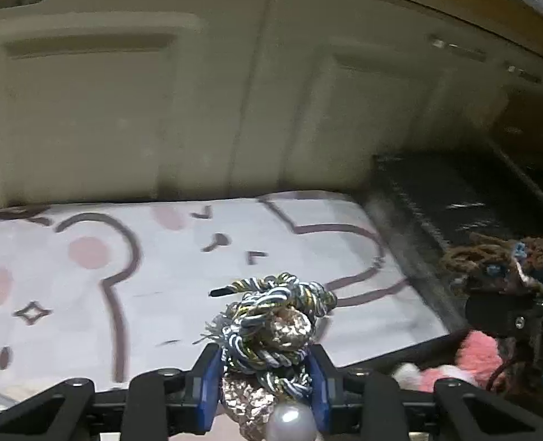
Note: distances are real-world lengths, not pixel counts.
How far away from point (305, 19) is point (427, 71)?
0.649ft

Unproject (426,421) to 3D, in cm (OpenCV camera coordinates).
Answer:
(3.7, 4.7, 8.7)

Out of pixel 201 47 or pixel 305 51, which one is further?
pixel 305 51

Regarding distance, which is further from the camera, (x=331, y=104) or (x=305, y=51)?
(x=331, y=104)

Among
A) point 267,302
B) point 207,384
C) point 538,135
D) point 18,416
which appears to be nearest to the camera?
point 18,416

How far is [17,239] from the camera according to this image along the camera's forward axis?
39.3cm

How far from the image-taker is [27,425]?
7.1cm

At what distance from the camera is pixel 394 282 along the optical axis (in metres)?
0.488

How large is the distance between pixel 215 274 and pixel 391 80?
0.323m

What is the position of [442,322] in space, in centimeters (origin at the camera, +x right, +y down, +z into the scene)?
(20.1, 11.6, 44.9)

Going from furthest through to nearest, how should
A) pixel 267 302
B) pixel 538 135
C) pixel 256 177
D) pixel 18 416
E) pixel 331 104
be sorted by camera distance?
pixel 538 135 → pixel 256 177 → pixel 331 104 → pixel 267 302 → pixel 18 416

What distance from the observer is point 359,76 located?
480 mm

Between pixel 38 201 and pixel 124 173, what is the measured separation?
0.110 meters

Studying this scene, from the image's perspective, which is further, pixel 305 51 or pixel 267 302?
pixel 305 51

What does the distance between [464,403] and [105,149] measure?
17.02 inches

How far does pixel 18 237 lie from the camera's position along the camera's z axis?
15.54 inches

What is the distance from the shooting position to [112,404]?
8.7 cm

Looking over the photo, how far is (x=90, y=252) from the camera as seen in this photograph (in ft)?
1.335

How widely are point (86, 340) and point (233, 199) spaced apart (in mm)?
257

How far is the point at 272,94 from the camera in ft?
1.514

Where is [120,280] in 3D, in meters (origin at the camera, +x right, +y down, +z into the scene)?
(-0.150, 0.058, 0.393)

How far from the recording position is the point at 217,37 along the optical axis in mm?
390

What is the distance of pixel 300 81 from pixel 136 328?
31.7cm
